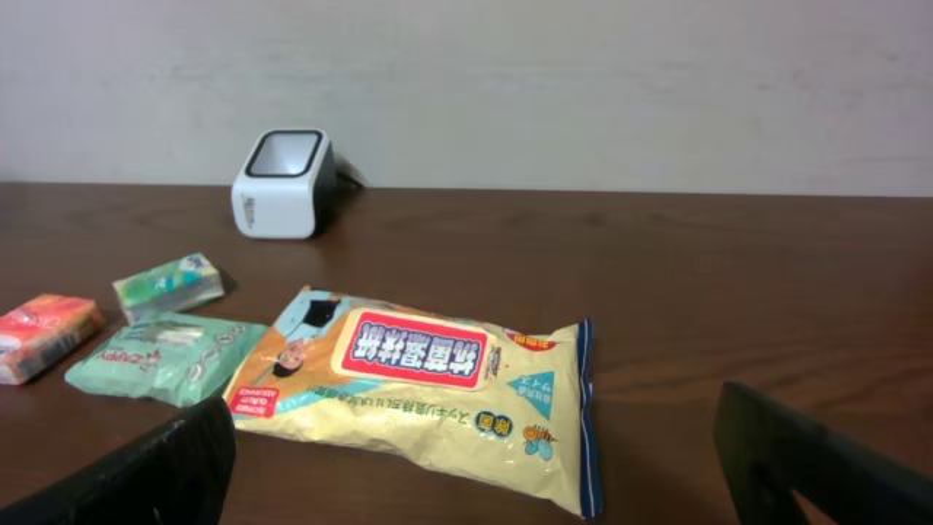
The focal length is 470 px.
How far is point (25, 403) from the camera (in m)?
0.316
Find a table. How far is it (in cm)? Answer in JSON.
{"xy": [758, 292], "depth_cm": 39.9}
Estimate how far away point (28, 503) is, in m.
0.059
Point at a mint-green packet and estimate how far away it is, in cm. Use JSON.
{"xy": [161, 355], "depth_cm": 30.7}
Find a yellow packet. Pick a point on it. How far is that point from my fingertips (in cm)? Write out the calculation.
Where the fingertips would meet: pixel (461, 434), depth: about 9.5 cm
Yellow packet: pixel (423, 382), depth: about 26.3 cm
Forward = object depth - fingertip depth = 26.3 - 9.5 = 16.8 cm
Right of the fingertips: about -2.1 cm
Down from the fingertips: about 3.3 cm
Distance = sqrt(forward^2 + right^2 + down^2) = sqrt(16.8^2 + (-2.1)^2 + 3.3^2) = 17.2 cm
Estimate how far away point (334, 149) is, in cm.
59.2
